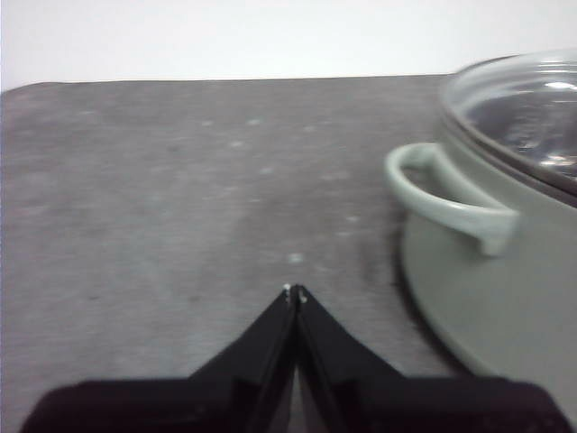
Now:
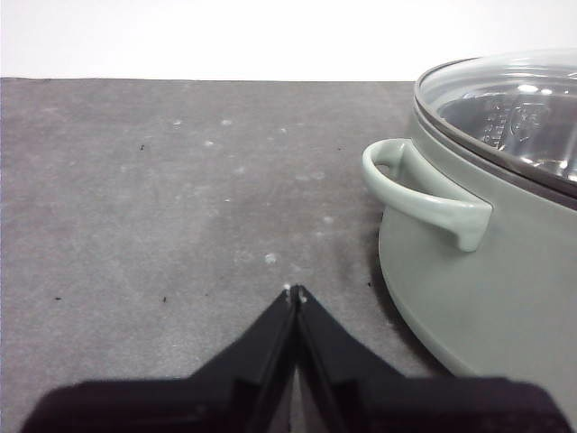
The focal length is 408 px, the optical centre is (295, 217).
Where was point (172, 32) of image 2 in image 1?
[201, 34]
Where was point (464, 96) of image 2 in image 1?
[493, 97]
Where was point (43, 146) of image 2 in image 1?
[80, 149]
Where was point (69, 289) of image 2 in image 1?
[105, 288]
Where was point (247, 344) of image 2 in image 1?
on the gripper
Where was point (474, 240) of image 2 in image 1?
[498, 245]
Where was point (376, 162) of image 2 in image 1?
[400, 167]
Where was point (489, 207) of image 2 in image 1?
[514, 213]
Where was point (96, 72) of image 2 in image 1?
[129, 75]
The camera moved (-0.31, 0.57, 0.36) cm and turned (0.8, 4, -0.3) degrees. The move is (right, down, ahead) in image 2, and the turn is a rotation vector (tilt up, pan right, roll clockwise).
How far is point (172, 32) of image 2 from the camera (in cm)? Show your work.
In image 1: (201, 34)
Lens distortion: small
Without the rotation = (201, 34) rotated by (-0.8, -4, 0.3) degrees = (172, 37)
Disparity in y = 37 - 32 = 5 px, too small to triangulate
Depth ≈ 67.9 cm
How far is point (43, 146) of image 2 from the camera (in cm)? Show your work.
In image 1: (80, 149)
Lens distortion: small
Without the rotation = (80, 149) rotated by (-0.8, -4, 0.3) degrees = (43, 151)
Disparity in y = 151 - 146 = 5 px, too small to triangulate
Depth ≈ 48.2 cm
